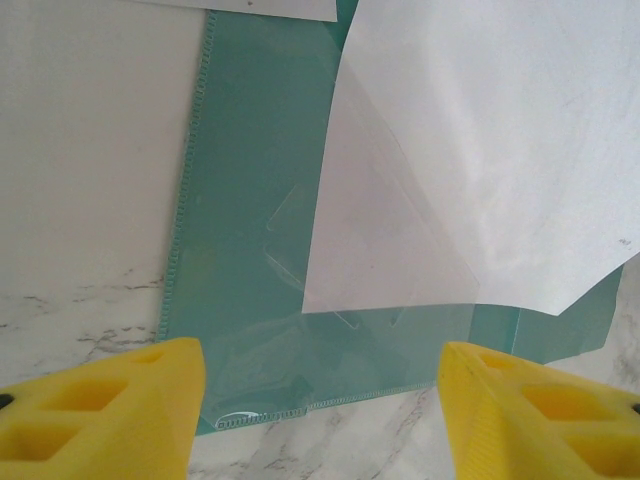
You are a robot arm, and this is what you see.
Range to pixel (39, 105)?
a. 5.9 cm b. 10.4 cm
b

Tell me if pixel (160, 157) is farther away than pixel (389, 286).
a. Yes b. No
b

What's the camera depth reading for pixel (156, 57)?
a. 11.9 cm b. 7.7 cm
a

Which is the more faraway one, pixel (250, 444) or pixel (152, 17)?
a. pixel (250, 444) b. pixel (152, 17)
a

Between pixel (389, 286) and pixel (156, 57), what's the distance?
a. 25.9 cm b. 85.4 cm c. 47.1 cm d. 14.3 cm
d

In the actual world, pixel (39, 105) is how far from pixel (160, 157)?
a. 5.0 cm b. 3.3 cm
b

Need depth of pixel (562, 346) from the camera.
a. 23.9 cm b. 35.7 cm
b

